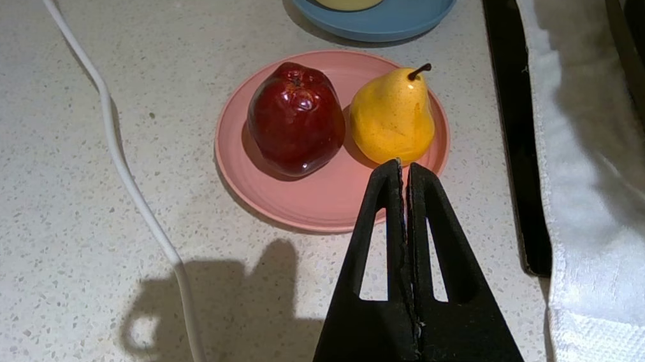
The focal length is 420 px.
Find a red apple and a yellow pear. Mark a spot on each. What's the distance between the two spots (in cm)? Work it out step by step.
Red apple: pixel (296, 125), depth ≈ 28.8 cm
Yellow pear: pixel (390, 112), depth ≈ 30.7 cm
Difference across the image ≈ 6.8 cm
Depth difference = 30.7 − 28.8 = 1.9 cm
Total distance = √(difference across the image² + depth difference²) = √(6.8² + 1.9²) = 7.1 cm
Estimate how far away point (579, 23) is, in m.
0.476
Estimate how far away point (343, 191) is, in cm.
33.9
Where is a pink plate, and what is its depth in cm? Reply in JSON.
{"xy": [310, 203], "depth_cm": 33.1}
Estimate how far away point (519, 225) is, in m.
0.344
